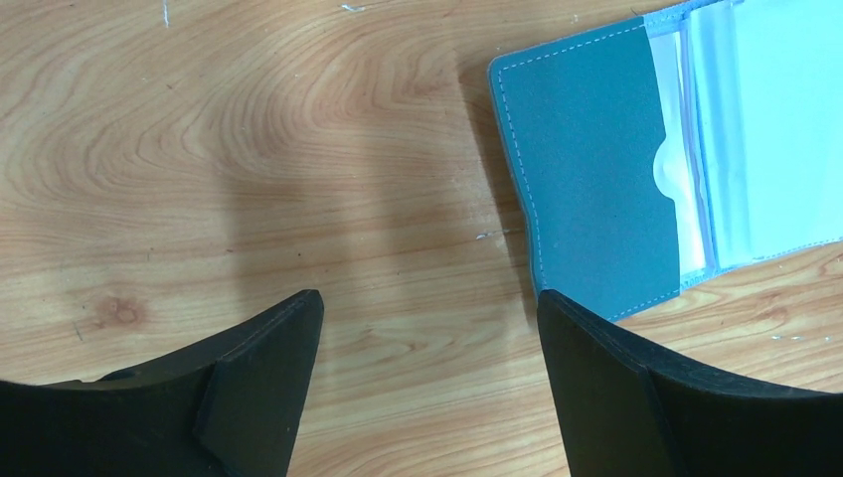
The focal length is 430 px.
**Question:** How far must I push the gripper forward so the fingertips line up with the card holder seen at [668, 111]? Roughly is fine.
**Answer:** Still 5 cm.

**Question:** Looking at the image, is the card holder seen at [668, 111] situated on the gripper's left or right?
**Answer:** It's right for the card holder seen at [668, 111].

